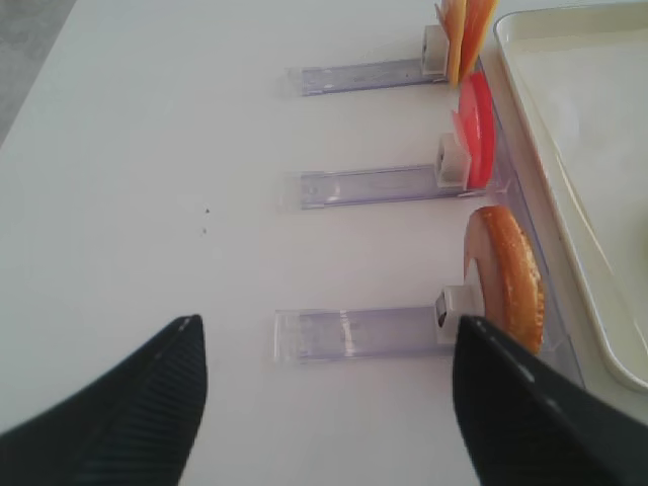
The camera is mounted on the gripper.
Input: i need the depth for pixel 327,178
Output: 16.2 inches
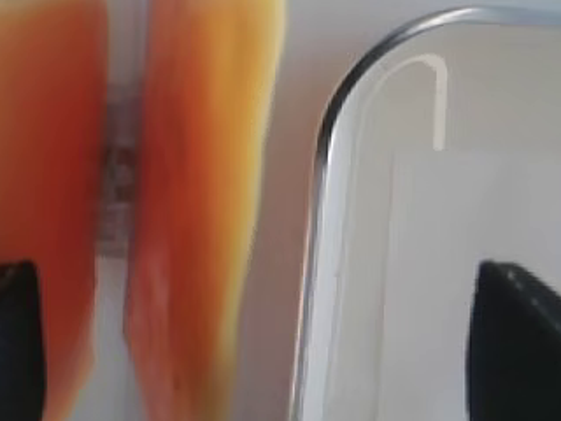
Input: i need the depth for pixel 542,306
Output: 4.2 inches
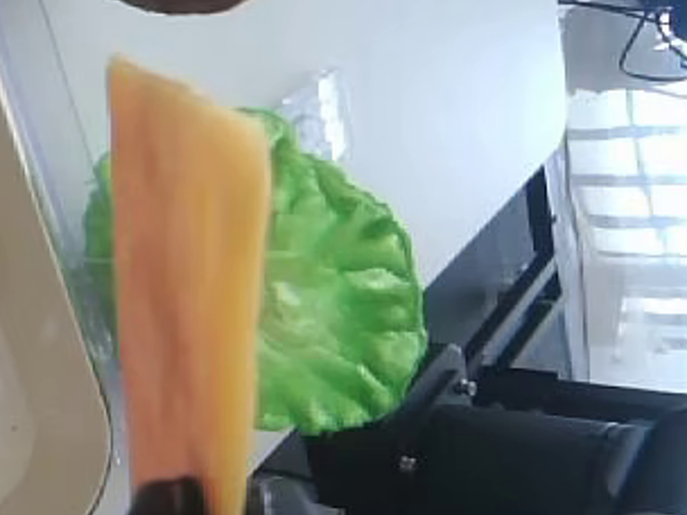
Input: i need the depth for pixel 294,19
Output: 17.8 inches
